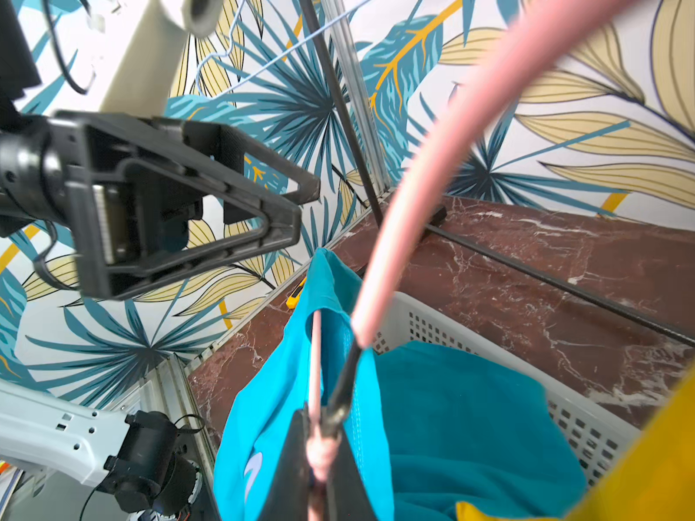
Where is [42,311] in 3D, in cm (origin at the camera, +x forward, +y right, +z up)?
(47.7, -56.5, -8.9)

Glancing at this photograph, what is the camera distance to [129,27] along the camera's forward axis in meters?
0.119

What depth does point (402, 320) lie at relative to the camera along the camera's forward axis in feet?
1.424

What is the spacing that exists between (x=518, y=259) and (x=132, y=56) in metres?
0.585

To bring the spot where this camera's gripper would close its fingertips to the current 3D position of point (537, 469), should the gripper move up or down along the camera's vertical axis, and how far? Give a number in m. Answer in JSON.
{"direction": "down", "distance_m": 0.114}

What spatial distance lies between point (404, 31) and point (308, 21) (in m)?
0.319

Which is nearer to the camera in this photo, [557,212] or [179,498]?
[179,498]

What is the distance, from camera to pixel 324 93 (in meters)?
0.729

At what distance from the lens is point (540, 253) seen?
1.786 ft

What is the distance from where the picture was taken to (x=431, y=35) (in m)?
0.590

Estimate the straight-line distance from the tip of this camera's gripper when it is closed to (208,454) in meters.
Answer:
0.479

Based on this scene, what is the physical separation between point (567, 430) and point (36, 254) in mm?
776

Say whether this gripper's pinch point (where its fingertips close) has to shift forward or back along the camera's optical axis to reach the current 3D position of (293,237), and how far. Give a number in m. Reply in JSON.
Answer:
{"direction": "forward", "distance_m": 0.022}

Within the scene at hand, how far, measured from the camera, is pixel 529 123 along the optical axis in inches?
22.48

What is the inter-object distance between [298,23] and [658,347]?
79.7 centimetres

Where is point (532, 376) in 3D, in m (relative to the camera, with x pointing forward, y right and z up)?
(0.306, 0.174, -0.104)

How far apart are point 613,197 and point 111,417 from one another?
0.816 m

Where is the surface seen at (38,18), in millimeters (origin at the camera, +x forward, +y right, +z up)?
(378, -460, 337)

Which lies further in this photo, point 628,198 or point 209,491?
point 628,198

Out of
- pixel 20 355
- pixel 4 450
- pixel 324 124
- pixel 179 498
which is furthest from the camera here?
pixel 324 124

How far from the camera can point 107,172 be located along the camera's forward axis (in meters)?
0.092

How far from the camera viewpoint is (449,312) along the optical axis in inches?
20.13

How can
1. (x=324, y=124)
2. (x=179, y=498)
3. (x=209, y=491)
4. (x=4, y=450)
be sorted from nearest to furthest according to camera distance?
(x=4, y=450) < (x=179, y=498) < (x=209, y=491) < (x=324, y=124)

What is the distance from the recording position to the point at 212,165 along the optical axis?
0.104 meters

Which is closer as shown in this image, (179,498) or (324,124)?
(179,498)

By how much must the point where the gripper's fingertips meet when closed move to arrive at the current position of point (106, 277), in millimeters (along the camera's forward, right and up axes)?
(6, -81, 43)

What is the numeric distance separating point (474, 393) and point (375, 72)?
0.692 metres
